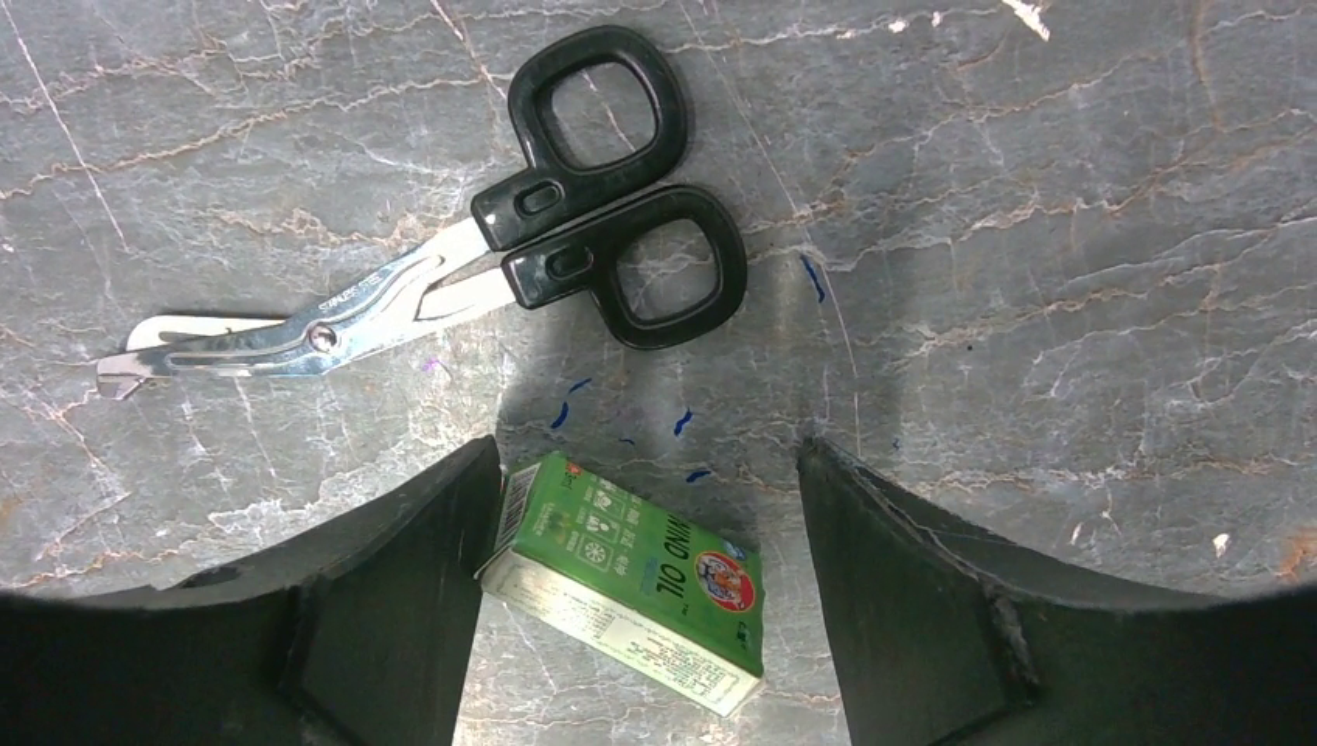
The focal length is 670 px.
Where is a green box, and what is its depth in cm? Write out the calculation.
Pixel: (632, 582)
Edge pixels: (501, 513), (760, 645)
Size in pixels = √((760 - 501)² + (645 - 513)²) = 291 px
Actual size ≈ 5.8 cm
Depth = focal length × actual size / size in pixels = 670 × 5.8 / 291 = 13.4 cm
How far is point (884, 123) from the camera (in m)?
0.131
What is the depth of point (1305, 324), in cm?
13.9
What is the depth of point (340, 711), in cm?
7.4
